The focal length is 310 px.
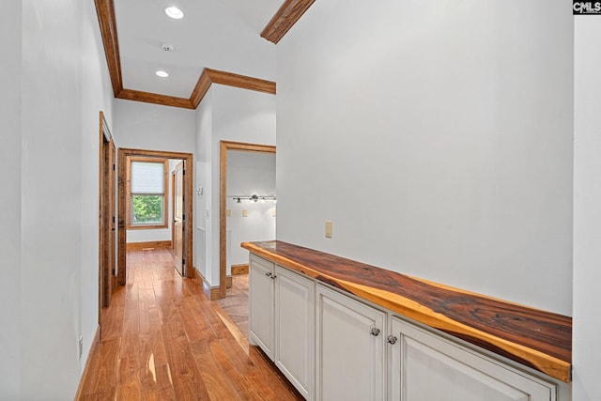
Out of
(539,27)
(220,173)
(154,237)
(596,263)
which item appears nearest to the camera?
(596,263)

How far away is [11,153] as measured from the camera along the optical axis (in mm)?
876

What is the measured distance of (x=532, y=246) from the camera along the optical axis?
42.1 inches

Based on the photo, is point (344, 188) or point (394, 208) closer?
point (394, 208)

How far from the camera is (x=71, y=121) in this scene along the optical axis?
65.8 inches

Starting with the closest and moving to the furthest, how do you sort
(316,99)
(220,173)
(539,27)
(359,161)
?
(539,27)
(359,161)
(316,99)
(220,173)

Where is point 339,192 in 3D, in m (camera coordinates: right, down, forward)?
(0.26, -0.05, 2.07)

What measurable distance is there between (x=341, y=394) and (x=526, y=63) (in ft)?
5.26

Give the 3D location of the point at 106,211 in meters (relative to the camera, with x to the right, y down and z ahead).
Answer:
(-2.25, 0.13, 3.62)

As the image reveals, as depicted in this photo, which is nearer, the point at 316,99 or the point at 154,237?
the point at 316,99

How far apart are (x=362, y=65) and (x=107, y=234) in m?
3.42

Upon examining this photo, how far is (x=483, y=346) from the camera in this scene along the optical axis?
880mm

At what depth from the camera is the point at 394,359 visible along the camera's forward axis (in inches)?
47.9

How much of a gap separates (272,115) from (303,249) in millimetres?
2521

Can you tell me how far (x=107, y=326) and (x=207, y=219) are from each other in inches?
65.3

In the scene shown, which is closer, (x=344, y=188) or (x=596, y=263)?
(x=596, y=263)

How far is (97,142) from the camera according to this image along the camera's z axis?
270 cm

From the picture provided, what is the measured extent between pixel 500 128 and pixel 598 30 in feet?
1.66

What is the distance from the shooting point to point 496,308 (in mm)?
1088

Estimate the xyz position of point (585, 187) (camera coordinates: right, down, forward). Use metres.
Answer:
(0.64, -0.03, 0.69)

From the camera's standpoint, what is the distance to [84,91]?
204 centimetres

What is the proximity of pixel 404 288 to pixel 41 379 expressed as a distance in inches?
55.8

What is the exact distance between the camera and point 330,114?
86.0 inches
